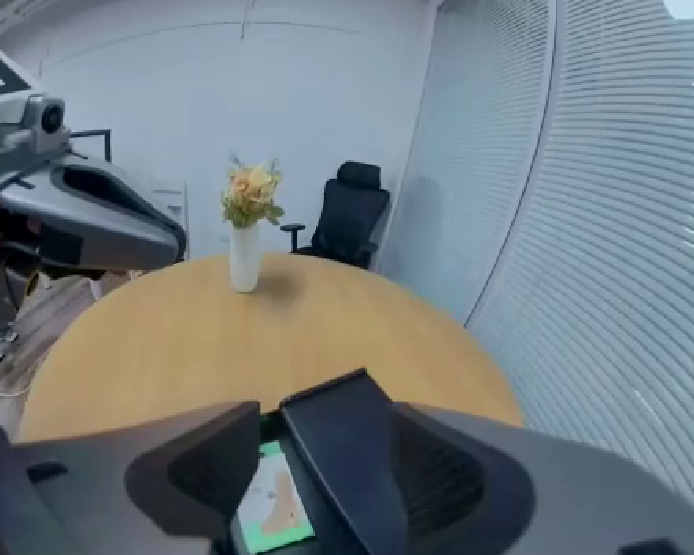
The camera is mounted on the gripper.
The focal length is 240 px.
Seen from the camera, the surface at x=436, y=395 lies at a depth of 42.4 cm.
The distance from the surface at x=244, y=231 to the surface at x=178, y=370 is 32.7 cm.
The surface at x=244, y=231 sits 51.2 cm from the camera.
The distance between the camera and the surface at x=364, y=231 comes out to 179.8 cm.
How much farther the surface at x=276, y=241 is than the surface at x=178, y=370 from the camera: 169.6 cm.
